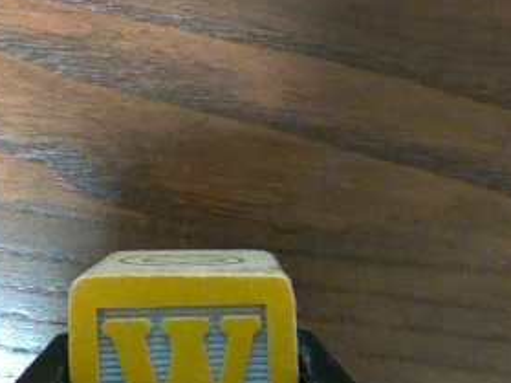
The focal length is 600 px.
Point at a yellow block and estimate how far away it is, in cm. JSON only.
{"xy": [182, 314], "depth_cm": 7.6}
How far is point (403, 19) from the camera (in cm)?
10.8
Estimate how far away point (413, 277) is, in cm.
10.6
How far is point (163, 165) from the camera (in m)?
0.108
